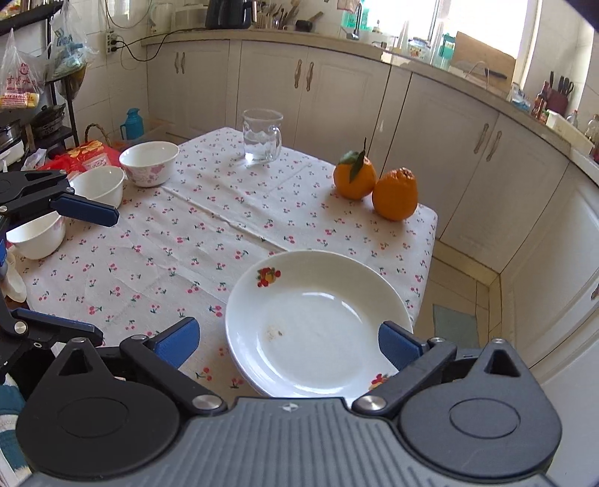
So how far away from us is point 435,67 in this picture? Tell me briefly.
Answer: Point 435,67 lies at roughly 74.5 cm from the camera.
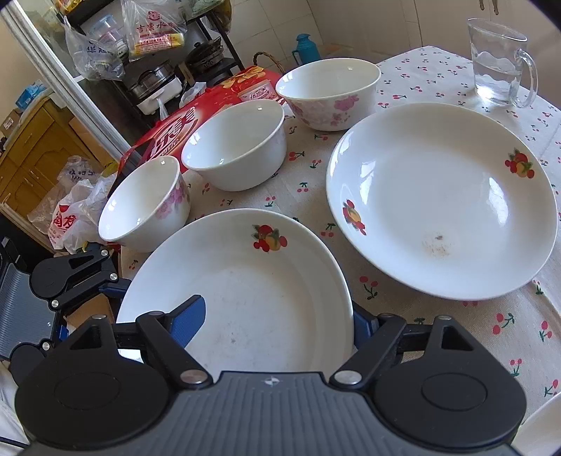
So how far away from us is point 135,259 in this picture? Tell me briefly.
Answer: Point 135,259 lies at roughly 26.5 cm from the camera.
